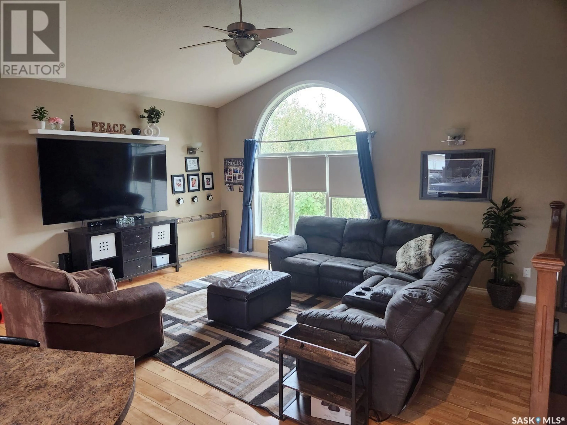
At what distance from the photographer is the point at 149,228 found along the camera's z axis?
529 cm

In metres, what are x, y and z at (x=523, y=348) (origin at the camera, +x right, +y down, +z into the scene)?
(2.17, 1.23, 3.29)

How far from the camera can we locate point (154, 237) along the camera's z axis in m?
5.45

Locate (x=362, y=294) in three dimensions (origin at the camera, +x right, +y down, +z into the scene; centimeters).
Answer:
(71, 74, 329)

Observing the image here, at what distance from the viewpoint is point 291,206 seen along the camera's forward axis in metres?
6.32

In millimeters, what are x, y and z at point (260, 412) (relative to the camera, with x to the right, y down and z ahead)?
(-157, 1366, 2477)

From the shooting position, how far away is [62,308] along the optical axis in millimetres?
2555

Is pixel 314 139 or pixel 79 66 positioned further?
pixel 314 139

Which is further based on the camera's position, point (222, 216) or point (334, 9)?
point (222, 216)

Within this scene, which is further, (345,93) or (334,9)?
(345,93)

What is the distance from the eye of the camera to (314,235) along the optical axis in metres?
5.40

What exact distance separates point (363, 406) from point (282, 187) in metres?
4.41

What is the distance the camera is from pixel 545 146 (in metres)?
4.16

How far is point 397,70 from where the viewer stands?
500cm

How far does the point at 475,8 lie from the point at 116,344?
5.28 metres

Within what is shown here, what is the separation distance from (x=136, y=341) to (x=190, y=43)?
3483 millimetres

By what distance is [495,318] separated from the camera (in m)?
3.94

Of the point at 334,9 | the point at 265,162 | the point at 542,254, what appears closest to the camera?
the point at 542,254

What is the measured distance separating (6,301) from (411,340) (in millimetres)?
3180

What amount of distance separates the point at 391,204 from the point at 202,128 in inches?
146

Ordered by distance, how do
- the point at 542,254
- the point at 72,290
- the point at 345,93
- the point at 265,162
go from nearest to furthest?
the point at 542,254
the point at 72,290
the point at 345,93
the point at 265,162

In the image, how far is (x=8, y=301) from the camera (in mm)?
2961

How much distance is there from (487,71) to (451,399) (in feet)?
12.4
